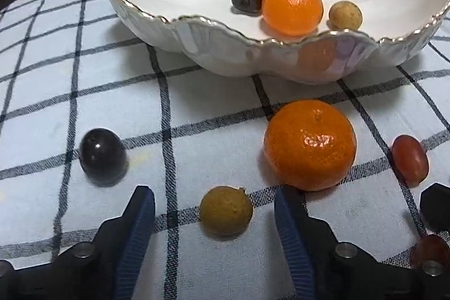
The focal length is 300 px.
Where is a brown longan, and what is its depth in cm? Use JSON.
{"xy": [226, 213], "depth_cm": 12.0}
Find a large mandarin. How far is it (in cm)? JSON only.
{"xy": [310, 145], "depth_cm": 12.3}
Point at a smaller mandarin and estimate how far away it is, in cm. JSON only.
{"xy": [293, 8], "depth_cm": 19.7}
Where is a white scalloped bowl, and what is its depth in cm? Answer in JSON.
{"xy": [218, 56], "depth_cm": 14.4}
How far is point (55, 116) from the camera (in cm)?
18.3
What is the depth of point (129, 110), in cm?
18.5
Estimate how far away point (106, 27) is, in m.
0.254
